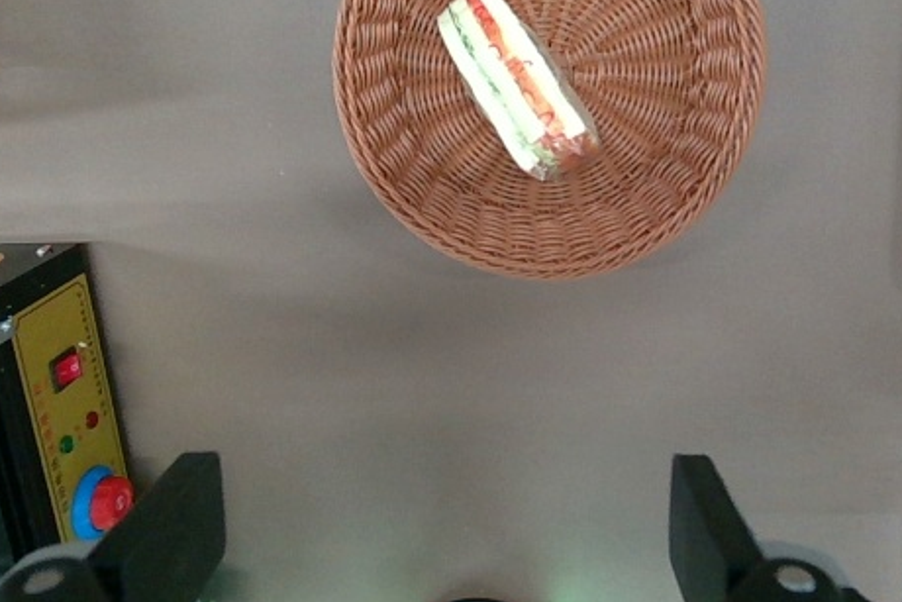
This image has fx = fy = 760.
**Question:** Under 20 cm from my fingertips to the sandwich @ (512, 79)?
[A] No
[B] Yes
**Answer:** A

